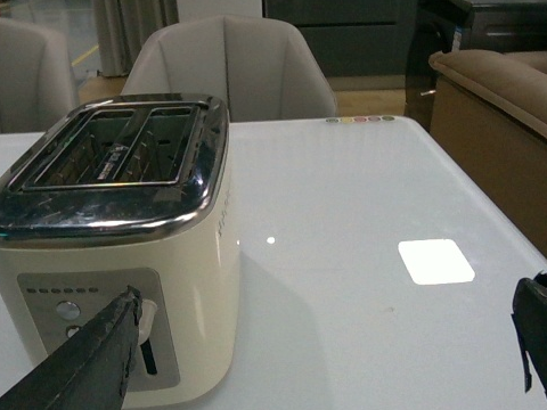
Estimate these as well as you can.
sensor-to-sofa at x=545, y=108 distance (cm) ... 116.9
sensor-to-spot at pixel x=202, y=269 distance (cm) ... 28.9
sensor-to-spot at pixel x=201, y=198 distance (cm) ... 27.9
